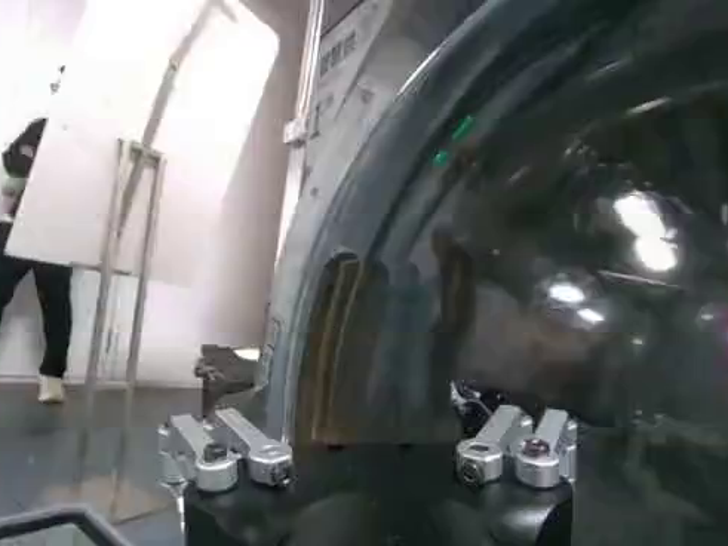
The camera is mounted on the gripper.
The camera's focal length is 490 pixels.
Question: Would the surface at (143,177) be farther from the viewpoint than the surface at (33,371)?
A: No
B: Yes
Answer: A

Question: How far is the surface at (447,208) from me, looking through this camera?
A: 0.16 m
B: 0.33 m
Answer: B

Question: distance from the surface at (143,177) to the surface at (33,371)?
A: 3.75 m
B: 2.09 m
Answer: B

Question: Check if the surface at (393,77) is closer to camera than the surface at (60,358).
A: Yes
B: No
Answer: A

